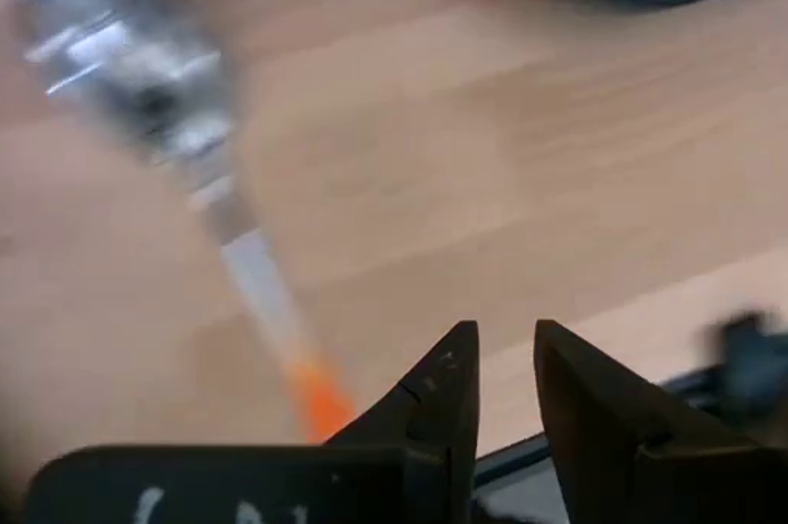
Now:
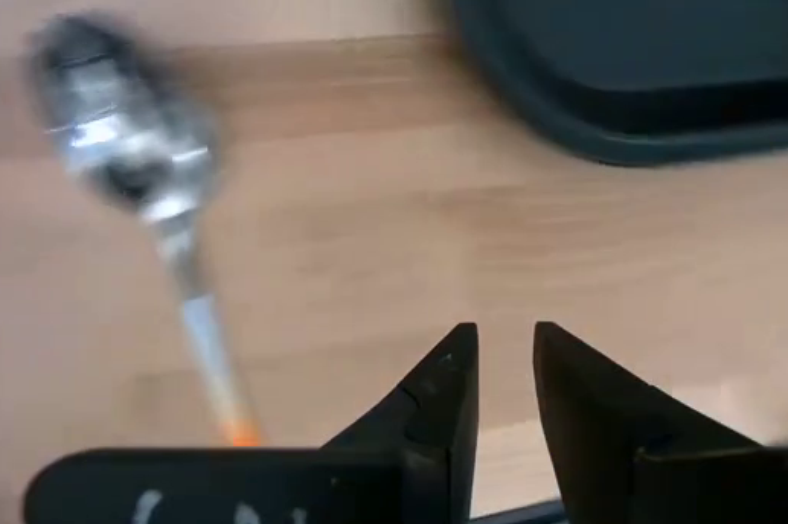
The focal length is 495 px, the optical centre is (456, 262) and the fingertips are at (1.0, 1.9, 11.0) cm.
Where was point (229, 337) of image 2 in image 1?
[283, 268]
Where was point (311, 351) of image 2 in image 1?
[364, 274]
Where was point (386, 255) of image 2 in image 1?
[422, 159]
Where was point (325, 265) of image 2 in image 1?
[363, 179]
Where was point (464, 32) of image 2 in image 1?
out of view
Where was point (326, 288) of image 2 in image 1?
[368, 204]
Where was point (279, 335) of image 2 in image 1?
[329, 262]
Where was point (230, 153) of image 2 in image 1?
[249, 72]
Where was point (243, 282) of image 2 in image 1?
[284, 209]
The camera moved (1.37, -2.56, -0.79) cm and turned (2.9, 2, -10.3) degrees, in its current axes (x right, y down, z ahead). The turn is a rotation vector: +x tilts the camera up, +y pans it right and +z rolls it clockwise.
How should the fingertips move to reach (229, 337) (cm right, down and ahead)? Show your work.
In image 1: (283, 268)
Lens distortion: small
Without the rotation = (283, 268) rotated by (-2.9, -2, 10.3) degrees = (263, 260)
Shift in y = 260 - 337 = -77 px
Pixels from centre = 260 - 262 = -2 px
Depth = (focal length * move down - pixels from centre * move ahead) / shift = (495 * (-2.56) - (-2) * (-0.79)) / (-77) = (-1267.2 - 1.58) / (-77) = -1268.78 / (-77) = 16.5 cm
Right of the camera = (x - centre x) * depth / focal length = (229 - 456) * 16.5 / 495 = -7.6 cm
Down from the camera = (y - centre y) * depth / focal length = (337 - 262) * 16.5 / 495 = 2.5 cm
From the fingertips = (right, down, depth) - fingertips = (-7.6, 2.5, 16.5) - (1.0, 1.9, 11.0) = (-8.6, 0.6, 5.5) cm
Would the fingertips close on that exact spot? no
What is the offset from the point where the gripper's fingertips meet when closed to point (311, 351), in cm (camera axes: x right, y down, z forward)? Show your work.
In image 1: (364, 274)
Lens distortion: small
Without the rotation = (364, 274) rotated by (-2.9, -2, 10.3) degrees = (343, 281)
Shift in y = 281 - 351 = -70 px
Pixels from centre = 281 - 262 = 19 px
Depth = (focal length * move down - pixels from centre * move ahead) / shift = (495 * (-2.56) - 19 * (-0.79)) / (-70) = (-1267.2 - (-15.01)) / (-70) = -1252.19 / (-70) = 17.9 cm
Right of the camera = (x - centre x) * depth / focal length = (311 - 456) * 17.9 / 495 = -5.2 cm
Down from the camera = (y - centre y) * depth / focal length = (351 - 262) * 17.9 / 495 = 3.2 cm
From the fingertips = (right, down, depth) - fingertips = (-5.2, 3.2, 17.9) - (1.0, 1.9, 11.0) = (-6.2, 1.3, 6.9) cm
Would the fingertips close on that exact spot? no
